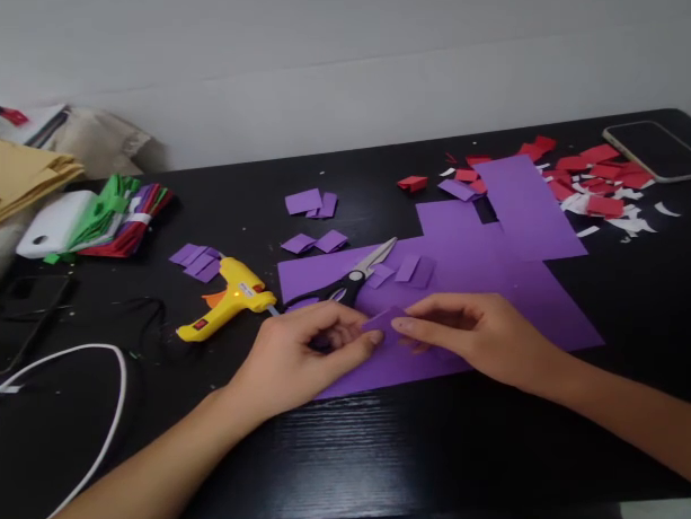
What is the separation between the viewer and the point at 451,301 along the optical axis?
11.20 inches

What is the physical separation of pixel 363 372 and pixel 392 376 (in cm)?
2.7

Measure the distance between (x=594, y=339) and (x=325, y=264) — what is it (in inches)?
11.66

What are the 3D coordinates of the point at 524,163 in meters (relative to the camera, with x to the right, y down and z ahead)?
(0.243, -0.172, 0.481)

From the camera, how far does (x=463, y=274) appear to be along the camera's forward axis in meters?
0.39

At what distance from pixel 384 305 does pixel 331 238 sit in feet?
0.45

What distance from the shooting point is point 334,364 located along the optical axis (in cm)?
26.0

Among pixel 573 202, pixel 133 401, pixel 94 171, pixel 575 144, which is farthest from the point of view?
pixel 94 171

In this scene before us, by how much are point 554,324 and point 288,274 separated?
293 millimetres

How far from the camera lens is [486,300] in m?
0.28

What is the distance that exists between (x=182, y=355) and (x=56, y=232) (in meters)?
0.32

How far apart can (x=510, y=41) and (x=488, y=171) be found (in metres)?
0.58

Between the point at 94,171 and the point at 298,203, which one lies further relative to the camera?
the point at 94,171

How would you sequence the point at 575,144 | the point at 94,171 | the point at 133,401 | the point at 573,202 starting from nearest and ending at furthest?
1. the point at 133,401
2. the point at 573,202
3. the point at 575,144
4. the point at 94,171

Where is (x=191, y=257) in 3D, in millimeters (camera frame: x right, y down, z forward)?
(-191, -3, 458)

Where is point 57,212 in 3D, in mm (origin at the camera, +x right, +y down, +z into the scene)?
(-420, -91, 550)

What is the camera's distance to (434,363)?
0.32m

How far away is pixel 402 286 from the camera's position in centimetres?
39.4

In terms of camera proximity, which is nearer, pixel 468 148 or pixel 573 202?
pixel 573 202

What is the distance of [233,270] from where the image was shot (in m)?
0.43

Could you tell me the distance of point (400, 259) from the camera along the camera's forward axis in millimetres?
416

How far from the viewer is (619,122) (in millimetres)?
513
